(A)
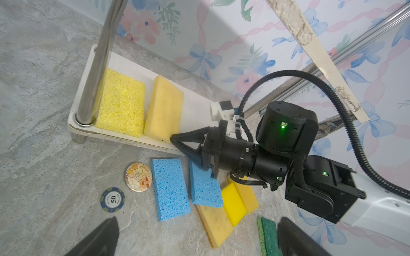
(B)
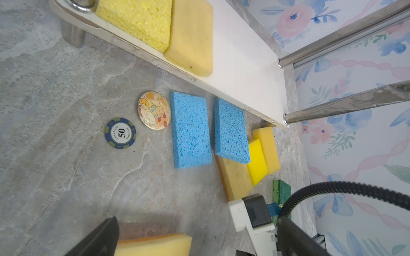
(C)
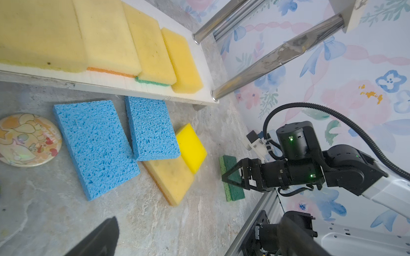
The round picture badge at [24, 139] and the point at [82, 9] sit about 0.153m from each other.
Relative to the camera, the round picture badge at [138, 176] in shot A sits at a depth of 0.332m.
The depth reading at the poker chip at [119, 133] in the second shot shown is 0.217m.
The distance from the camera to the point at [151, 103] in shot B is 0.251m.
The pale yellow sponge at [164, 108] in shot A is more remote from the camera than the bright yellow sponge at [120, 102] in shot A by 0.058m.
